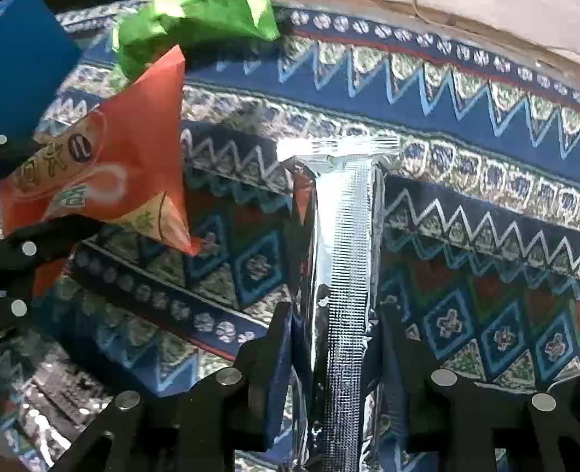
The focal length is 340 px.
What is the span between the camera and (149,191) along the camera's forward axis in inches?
5.25

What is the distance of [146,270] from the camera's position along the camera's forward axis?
0.197m

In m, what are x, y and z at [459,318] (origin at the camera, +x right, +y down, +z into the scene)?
(0.090, 0.045, 0.161)

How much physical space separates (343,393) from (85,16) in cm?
44.6

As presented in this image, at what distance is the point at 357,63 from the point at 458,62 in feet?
0.215

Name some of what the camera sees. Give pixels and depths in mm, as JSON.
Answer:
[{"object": "blue zigzag-patterned woven cloth", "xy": [539, 182], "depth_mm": 159}]

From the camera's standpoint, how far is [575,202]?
0.152m

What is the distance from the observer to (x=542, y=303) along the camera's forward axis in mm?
150

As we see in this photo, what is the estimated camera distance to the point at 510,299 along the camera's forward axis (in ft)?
0.513

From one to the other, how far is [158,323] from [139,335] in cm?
1.6

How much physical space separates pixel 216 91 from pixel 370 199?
0.512 ft

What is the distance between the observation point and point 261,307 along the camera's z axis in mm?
183

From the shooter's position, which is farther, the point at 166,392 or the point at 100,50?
the point at 100,50

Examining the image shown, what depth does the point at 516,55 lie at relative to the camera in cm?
57.2

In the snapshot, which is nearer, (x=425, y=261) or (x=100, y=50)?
(x=425, y=261)

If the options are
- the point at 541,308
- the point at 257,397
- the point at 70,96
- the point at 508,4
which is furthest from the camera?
the point at 508,4

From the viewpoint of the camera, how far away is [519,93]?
0.160 m

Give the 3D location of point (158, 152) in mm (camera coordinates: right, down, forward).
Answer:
(-59, -36, 139)
